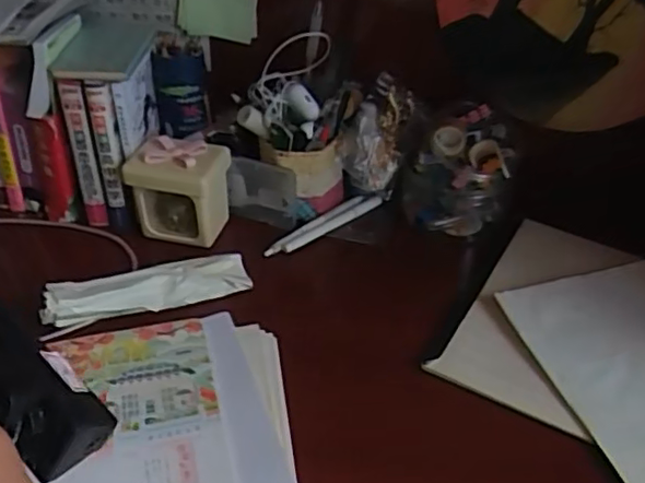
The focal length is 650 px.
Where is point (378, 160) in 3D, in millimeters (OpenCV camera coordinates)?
(61, -88, 705)

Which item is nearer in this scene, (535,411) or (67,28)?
(535,411)

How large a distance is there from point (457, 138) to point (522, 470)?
0.333 metres

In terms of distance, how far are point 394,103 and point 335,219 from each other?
0.144m

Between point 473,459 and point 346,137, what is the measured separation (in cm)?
35.7

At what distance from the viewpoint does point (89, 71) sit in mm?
597

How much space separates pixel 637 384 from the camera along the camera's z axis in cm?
53.6

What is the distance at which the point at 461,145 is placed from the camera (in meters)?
0.673

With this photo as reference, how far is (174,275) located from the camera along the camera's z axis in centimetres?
61.2

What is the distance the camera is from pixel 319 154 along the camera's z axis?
679mm

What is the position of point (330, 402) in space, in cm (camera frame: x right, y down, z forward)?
(0.7, 12.9, 52.2)

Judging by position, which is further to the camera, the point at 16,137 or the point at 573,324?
the point at 16,137

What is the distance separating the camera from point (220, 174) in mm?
661

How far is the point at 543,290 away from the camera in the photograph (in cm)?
61.6

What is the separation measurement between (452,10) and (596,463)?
0.450 meters

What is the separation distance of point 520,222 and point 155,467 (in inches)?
17.68

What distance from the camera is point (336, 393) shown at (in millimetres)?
529

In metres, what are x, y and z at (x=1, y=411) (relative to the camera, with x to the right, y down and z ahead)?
(-0.116, 0.062, 0.236)

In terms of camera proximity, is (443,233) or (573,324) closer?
(573,324)

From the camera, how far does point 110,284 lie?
590mm

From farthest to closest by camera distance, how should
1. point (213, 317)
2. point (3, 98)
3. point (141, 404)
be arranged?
1. point (3, 98)
2. point (213, 317)
3. point (141, 404)

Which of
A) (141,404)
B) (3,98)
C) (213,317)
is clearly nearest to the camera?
(141,404)

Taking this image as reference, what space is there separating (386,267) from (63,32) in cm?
39.6
